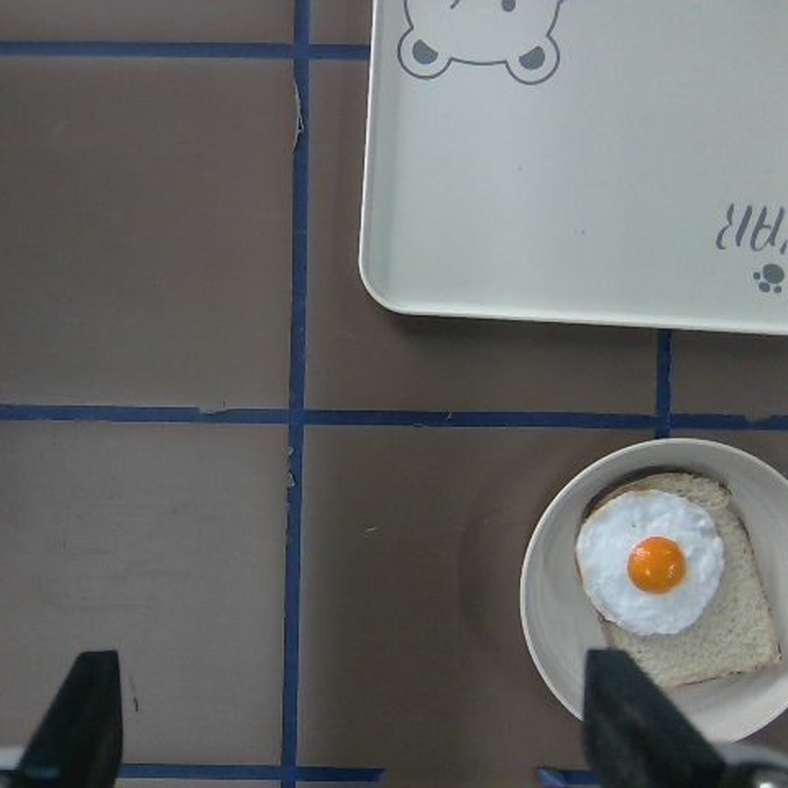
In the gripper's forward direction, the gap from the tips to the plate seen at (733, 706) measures 0.31 metres.
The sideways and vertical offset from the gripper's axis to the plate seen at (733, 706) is 0.27 metres to the right and 0.18 metres down.
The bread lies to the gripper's right.
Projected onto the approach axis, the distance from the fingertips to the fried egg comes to 0.31 metres.
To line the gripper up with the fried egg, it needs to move 0.21 metres to the right.
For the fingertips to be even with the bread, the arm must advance 0.31 metres.
